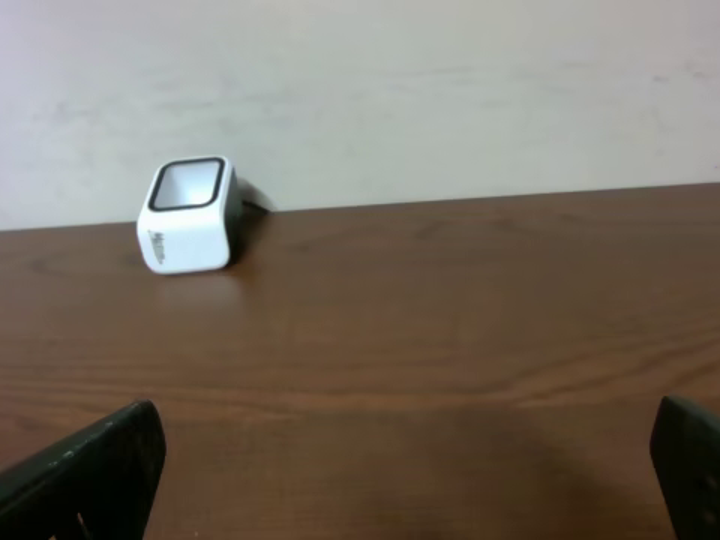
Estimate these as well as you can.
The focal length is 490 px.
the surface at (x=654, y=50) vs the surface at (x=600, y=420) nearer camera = surface at (x=600, y=420)
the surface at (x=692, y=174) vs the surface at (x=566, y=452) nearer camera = surface at (x=566, y=452)
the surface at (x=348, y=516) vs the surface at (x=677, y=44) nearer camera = surface at (x=348, y=516)
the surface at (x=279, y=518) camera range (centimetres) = 26.9
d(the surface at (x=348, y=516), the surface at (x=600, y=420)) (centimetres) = 16.4
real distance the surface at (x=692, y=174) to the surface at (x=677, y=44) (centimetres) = 16.4
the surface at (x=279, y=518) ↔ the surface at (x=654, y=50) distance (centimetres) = 58.3
